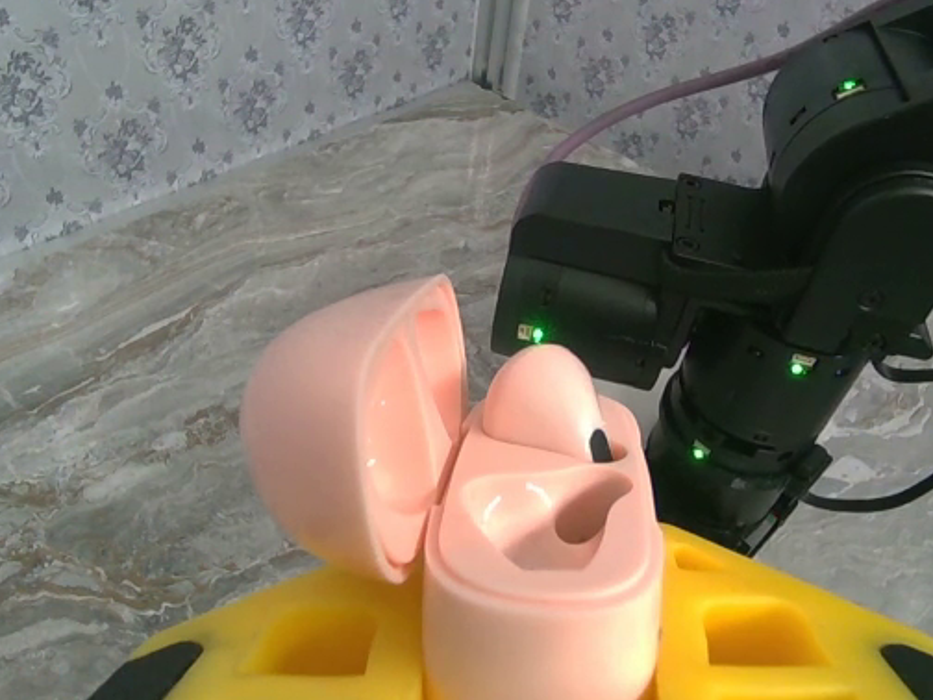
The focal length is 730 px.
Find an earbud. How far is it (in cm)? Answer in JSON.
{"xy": [541, 399], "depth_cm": 7.4}
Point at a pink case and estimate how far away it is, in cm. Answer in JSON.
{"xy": [373, 467], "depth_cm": 6.1}
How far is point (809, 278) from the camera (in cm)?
19.0
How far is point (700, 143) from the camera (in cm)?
74.7
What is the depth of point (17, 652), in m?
0.304
